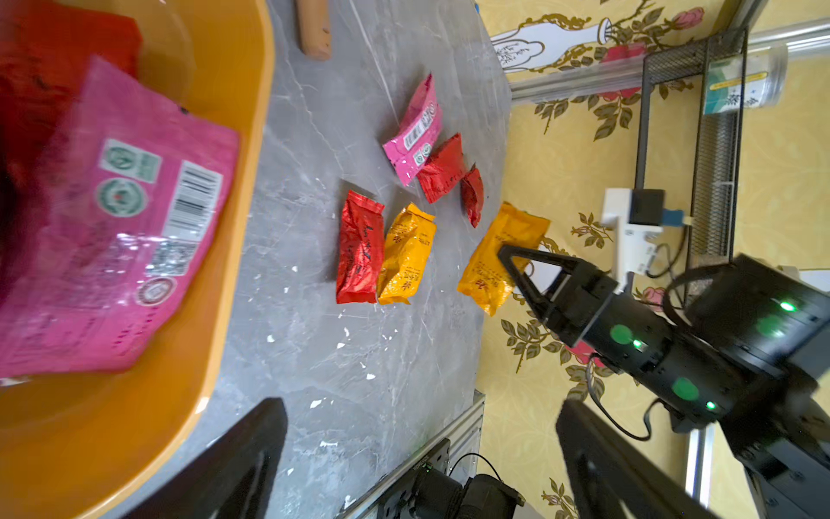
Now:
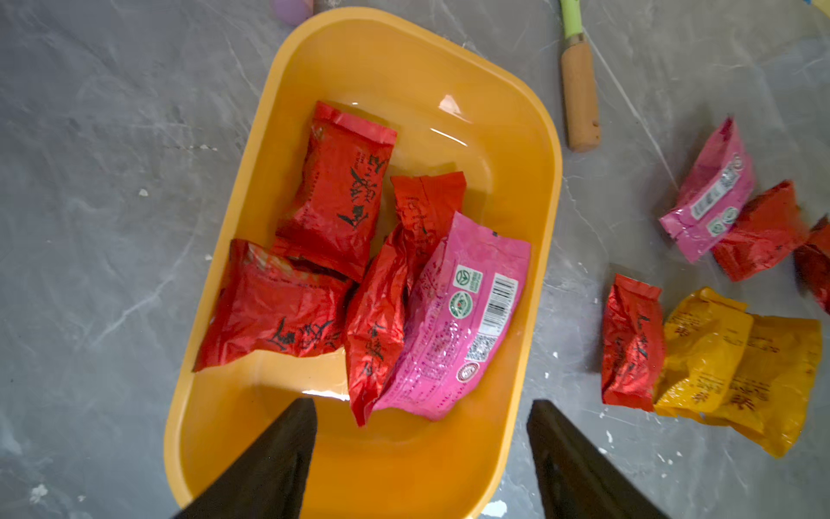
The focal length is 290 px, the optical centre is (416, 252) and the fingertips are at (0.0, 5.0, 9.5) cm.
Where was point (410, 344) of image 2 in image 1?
[24, 261]
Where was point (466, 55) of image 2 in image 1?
out of view
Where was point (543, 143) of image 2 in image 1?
[251, 12]
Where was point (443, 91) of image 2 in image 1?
out of view
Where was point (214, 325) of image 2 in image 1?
out of view
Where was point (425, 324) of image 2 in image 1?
[52, 228]
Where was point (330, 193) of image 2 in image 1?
out of view
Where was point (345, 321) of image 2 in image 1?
out of view
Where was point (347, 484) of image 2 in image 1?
out of view
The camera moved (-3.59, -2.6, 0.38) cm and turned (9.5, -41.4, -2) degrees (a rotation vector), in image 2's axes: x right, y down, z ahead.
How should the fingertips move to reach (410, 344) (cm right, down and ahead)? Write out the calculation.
Same point in image 1: (24, 261)
Lens distortion: small
With the camera's turn undone = (24, 261) rotated by (-9.5, 41.4, 2) degrees = (352, 293)
Disparity in x = 352 − 410 = -58 px
Pixels from centre = 352 − 416 = -64 px
Depth = (focal length × move right − pixels from centre × move ahead) ÷ disparity = (290 × (-3.59) − (-64) × 0.38) ÷ (-58) = (-1041.1 − (-24.32)) ÷ (-58) = -1016.78 ÷ (-58) = 17.5 cm
Right of the camera ≈ -0.4 cm
Down from the camera ≈ 5.2 cm
Offset = (right, down, depth) − fingertips = (-0.4, 5.2, 17.5) − (0.0, 5.0, 9.5) = (-0.4, 0.2, 8.0) cm
Would closing now pinch that exact spot? no
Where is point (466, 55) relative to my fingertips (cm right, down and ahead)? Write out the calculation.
Same point in image 1: out of view, so can't triangulate
Depth ≈ 16.0 cm
Right of the camera ≈ 2.8 cm
Down from the camera ≈ -10.2 cm
Offset = (right, down, depth) − fingertips = (2.8, -10.2, 16.0) − (0.0, 5.0, 9.5) = (2.8, -15.2, 6.5) cm
Would closing now pinch that exact spot? no
